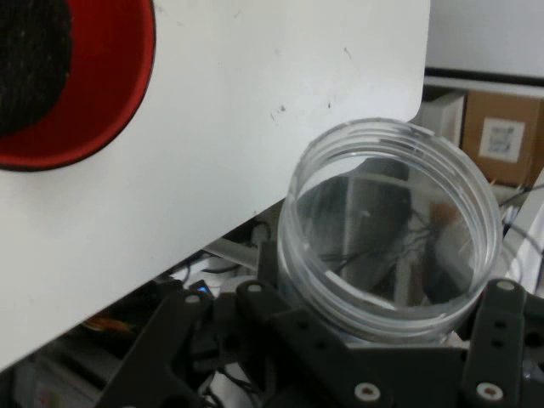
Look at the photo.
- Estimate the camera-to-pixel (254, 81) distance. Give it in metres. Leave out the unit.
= 0.507
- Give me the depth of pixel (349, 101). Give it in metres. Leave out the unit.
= 0.671
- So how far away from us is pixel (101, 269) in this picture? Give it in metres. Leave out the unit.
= 0.409
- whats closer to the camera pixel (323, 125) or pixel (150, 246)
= pixel (150, 246)
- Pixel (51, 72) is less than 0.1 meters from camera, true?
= No
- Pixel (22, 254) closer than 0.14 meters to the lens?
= No
